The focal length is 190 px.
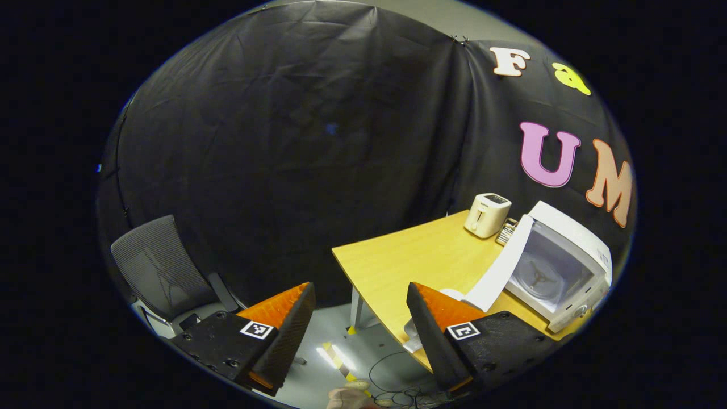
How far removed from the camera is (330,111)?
1.666 ft

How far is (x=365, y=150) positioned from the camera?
60.8cm

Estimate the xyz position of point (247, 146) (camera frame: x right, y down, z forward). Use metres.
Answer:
(-0.346, -0.208, 0.438)

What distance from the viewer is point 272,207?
0.552 meters

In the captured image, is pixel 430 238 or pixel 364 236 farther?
pixel 364 236

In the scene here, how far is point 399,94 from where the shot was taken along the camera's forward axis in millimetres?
574

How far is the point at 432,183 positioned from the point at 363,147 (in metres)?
0.446

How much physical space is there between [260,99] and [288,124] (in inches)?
5.45

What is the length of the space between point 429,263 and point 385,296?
0.180 meters

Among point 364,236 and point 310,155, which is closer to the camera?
point 310,155

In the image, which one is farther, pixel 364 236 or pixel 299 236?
pixel 364 236

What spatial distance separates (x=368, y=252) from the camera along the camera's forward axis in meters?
0.495

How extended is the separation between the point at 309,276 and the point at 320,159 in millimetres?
576

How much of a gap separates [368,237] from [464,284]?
0.463 m

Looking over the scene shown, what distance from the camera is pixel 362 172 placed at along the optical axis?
633 mm

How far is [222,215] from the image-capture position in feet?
1.585

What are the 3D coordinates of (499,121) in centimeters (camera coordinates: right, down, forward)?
(69.4, -49.8, 61.9)

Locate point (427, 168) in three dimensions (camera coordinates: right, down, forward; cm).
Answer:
(30.3, -20.7, 78.6)

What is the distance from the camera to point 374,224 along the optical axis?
751 mm

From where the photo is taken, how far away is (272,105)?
0.414 metres

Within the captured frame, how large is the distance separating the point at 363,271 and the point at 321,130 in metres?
0.488
